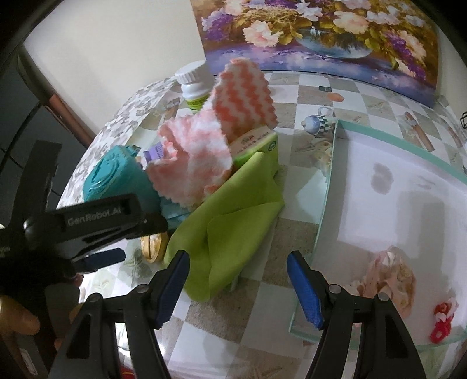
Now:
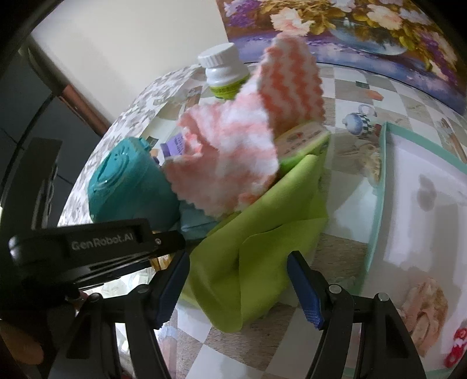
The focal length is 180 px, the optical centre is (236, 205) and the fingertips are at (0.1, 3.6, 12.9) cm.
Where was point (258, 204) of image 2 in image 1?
[218, 192]
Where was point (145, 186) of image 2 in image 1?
[132, 185]
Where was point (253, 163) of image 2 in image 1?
[214, 162]
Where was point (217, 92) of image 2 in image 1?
[191, 104]
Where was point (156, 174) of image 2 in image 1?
[140, 175]
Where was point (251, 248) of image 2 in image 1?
[216, 227]
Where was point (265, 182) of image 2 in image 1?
[223, 175]
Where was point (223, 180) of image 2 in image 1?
[192, 177]
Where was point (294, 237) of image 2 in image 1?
[252, 219]
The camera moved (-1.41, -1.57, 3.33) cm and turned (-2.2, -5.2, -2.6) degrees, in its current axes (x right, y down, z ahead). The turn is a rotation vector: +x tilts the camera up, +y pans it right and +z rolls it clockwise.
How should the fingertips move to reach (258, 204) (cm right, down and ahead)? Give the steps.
Match in image 1: (218, 192)
Lens distortion: small
Corrected for the turn = (218, 192) rotated by (2.2, 5.2, 2.6) degrees = (235, 185)
Parallax in x = 235 − 258 = -23 px
Pixels from centre = 235 − 236 = -1 px
Depth = (focal length × move right − pixels from centre × move ahead) ÷ parallax = (180 × (-1.41) − (-1) × 3.33) ÷ (-23) = (-253.8 − (-3.33)) ÷ (-23) = -250.47 ÷ (-23) = 10.9 cm
Right of the camera = (x − centre x) × depth ÷ focal length = (258 − 236) × 10.9 ÷ 180 = 1.3 cm
Down from the camera = (y − centre y) × depth ÷ focal length = (204 − 205) × 10.9 ÷ 180 = -0.1 cm
From the fingertips = (right, down, depth) − fingertips = (1.3, -0.1, 10.9) − (0.1, 3.6, 12.9) = (1.2, -3.7, -2.0) cm
Between the fingers? no
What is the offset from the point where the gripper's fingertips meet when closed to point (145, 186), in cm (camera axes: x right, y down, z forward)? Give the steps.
Match in image 1: (132, 185)
Lens distortion: too large to triangulate
Depth by eye ≈ 13.1 cm
Right of the camera ≈ -7.3 cm
Down from the camera ≈ -1.6 cm
From the fingertips = (right, down, depth) − fingertips = (-7.3, -1.6, 13.1) − (0.1, 3.6, 12.9) = (-7.4, -5.2, 0.2) cm
Between the fingers? no
